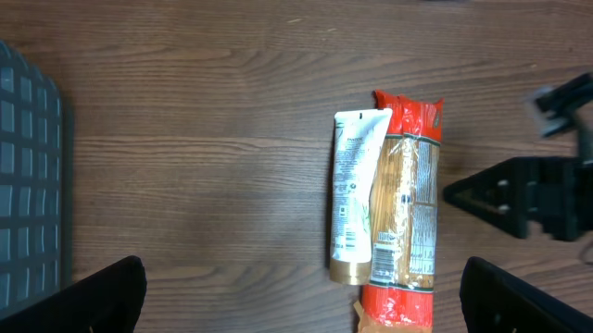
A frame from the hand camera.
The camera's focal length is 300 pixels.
How far should you strafe to line up with the tube at (x=361, y=125)?

3.1 in right

How far does the hand need to go straight ahead to be even with the tube at (x=361, y=125)?

11.3 in

